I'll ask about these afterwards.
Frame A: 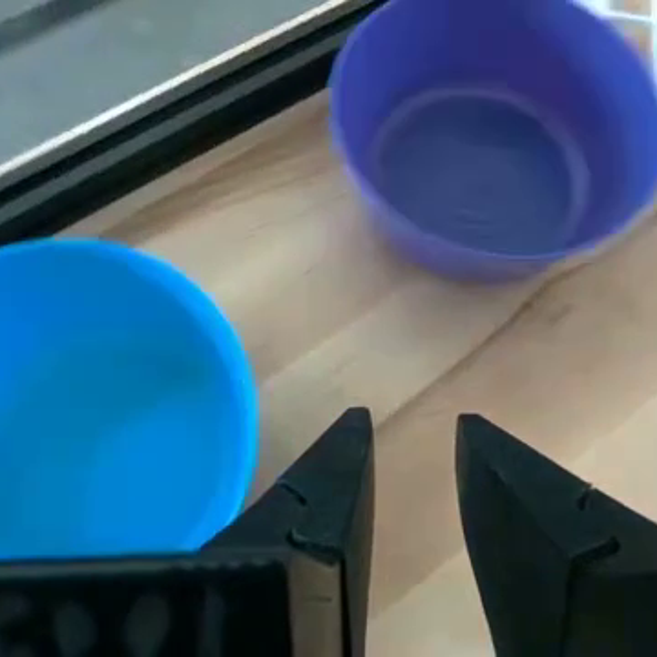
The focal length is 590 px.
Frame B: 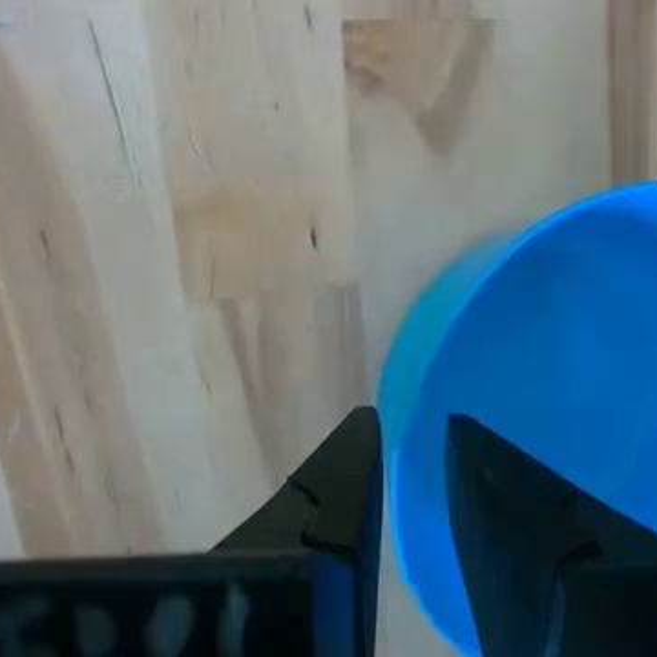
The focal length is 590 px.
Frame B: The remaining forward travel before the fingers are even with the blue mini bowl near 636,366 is 6.4 centimetres.
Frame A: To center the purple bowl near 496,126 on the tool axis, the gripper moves 4.5 centimetres right and 5.3 centimetres up.
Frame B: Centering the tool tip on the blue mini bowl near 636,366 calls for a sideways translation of 6.9 centimetres right.
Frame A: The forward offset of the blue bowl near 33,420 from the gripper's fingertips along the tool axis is 8.3 centimetres.
